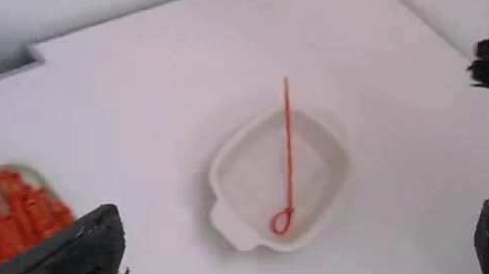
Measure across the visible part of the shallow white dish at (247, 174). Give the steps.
Actual size: about 14.7 cm
Edges: (232, 137), (322, 226)
Size in the image = sqrt((322 - 232)^2 + (226 - 137)^2) = 127 px
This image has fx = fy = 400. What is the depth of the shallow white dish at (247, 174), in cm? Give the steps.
Depth = focal length * actual size / size in the image = 400 * 14.7 / 127 = 46.3 cm
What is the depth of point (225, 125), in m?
0.533
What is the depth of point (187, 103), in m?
0.529
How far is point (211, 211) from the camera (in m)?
0.449
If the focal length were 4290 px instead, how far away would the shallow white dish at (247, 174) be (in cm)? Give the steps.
Depth = focal length * actual size / size in the image = 4290 * 14.7 / 127 = 496.6 cm
